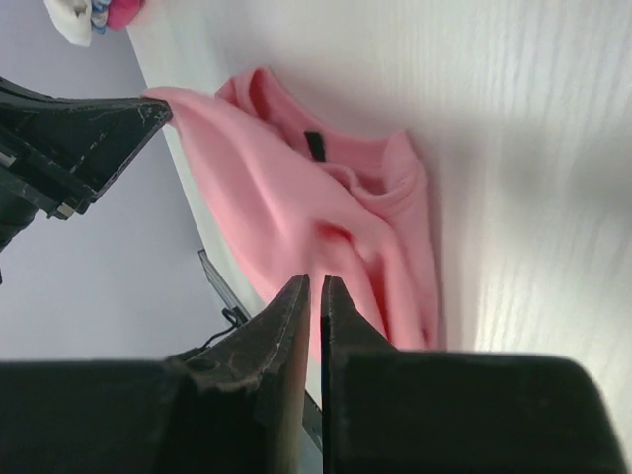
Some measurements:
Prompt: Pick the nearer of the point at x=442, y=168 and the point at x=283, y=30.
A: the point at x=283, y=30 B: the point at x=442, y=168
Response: B

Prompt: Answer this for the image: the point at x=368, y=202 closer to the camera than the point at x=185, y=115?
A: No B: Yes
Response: B

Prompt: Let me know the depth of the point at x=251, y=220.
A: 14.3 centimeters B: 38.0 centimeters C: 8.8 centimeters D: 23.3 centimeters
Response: D

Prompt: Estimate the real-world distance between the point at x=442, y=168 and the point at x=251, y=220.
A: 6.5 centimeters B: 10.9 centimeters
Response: B

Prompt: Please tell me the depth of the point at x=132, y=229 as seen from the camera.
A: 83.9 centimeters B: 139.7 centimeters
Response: A

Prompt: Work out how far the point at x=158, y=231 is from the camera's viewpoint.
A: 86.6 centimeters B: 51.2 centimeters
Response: A

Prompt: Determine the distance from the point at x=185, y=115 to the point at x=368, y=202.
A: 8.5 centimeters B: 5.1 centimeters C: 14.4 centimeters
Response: C

